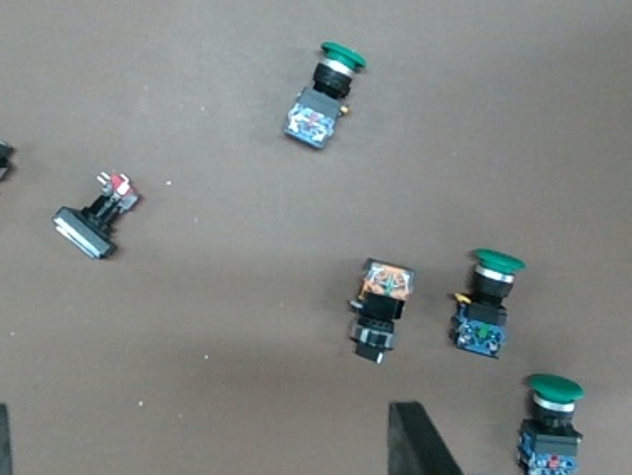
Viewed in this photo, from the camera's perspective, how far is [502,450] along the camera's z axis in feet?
1.822

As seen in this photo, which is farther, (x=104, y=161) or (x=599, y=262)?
(x=599, y=262)

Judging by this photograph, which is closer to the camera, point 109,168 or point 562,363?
point 109,168

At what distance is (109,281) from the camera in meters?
0.523

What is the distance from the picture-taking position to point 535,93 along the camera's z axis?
20.93 inches

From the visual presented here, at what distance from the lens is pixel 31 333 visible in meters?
0.523

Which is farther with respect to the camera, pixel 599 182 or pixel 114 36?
pixel 599 182

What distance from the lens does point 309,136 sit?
49.8 cm

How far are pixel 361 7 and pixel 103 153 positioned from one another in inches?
9.46

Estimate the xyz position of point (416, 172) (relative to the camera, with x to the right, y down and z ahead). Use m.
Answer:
(0.079, -0.053, 0.531)

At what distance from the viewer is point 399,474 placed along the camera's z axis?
0.481 ft

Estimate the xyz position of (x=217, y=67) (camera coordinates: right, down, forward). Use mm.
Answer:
(-80, -137, 513)

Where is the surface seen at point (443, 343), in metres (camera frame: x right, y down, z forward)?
(0.101, 0.084, 0.545)

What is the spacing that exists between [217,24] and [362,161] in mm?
162

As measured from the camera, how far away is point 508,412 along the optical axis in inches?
21.77

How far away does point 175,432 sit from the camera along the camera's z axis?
53.8cm

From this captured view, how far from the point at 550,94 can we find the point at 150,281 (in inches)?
13.99

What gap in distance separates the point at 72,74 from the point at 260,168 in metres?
0.173

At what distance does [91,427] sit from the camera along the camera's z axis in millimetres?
534

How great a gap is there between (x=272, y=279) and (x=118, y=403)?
0.541ft

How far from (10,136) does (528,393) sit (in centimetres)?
47.1
